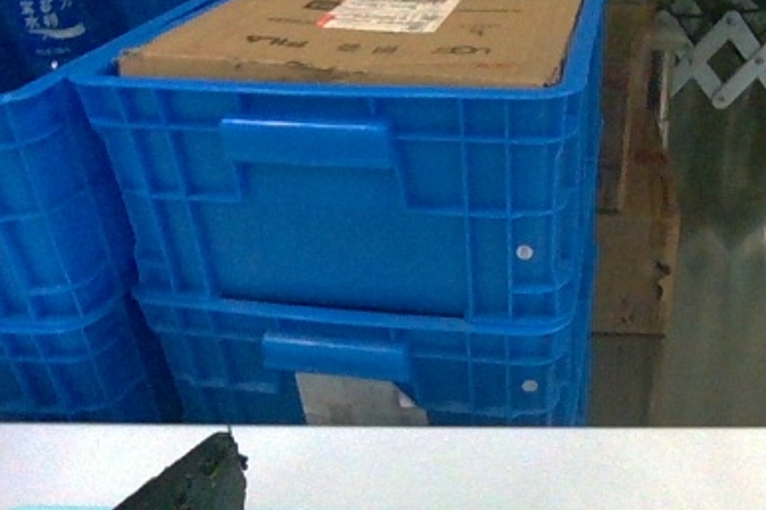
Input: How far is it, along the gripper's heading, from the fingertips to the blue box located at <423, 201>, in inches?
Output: 14.9 in
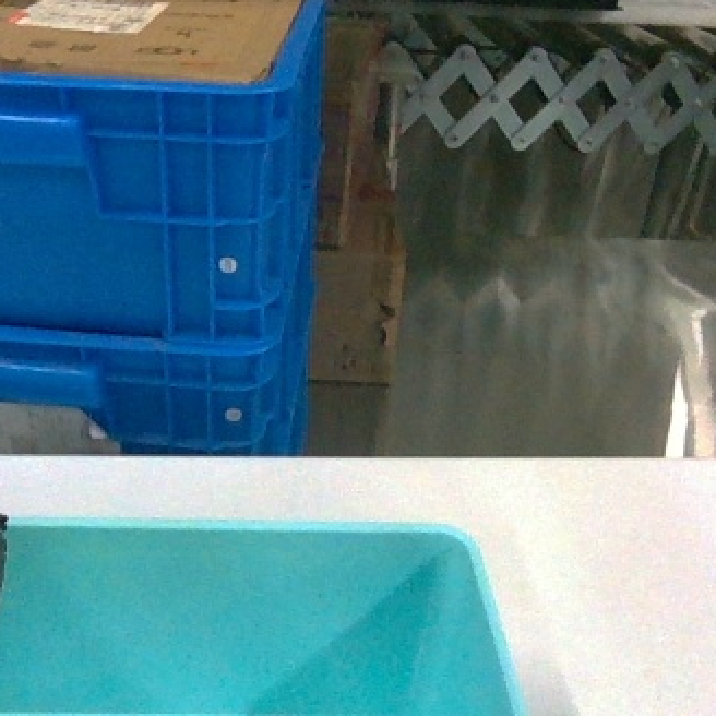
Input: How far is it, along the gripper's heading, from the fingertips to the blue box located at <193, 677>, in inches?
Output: 6.3 in
